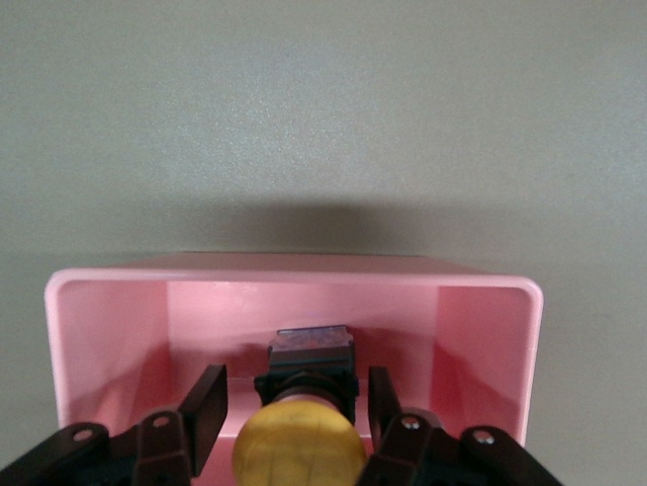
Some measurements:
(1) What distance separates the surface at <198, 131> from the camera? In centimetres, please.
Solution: 17 centimetres
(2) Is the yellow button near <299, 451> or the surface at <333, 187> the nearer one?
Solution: the yellow button near <299, 451>
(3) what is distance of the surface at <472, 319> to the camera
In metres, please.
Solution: 0.16 metres
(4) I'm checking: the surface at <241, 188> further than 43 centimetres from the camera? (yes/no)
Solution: no
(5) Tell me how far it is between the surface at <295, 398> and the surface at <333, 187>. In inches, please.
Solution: 4 inches
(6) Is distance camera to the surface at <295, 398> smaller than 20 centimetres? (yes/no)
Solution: yes
